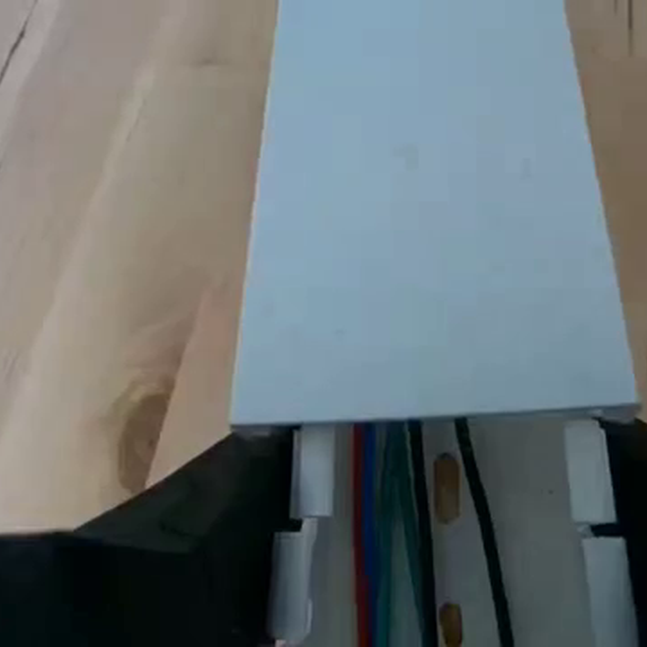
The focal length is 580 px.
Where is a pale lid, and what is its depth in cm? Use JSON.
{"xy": [426, 216], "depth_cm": 9.1}
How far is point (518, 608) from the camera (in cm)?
10.6
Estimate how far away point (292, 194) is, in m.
0.095
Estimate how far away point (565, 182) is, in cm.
9.2
